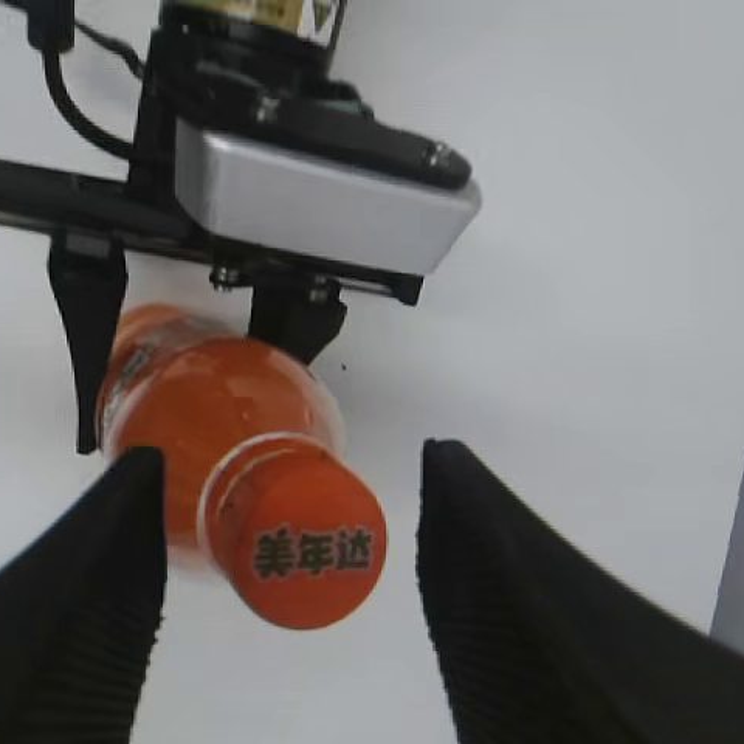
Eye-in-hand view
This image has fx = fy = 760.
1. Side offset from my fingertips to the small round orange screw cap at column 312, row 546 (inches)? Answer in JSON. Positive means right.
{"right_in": 0.1}
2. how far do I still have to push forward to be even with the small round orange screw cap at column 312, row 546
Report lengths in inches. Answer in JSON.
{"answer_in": 0.3}
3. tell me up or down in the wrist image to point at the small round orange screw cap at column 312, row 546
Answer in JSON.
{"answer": "down"}
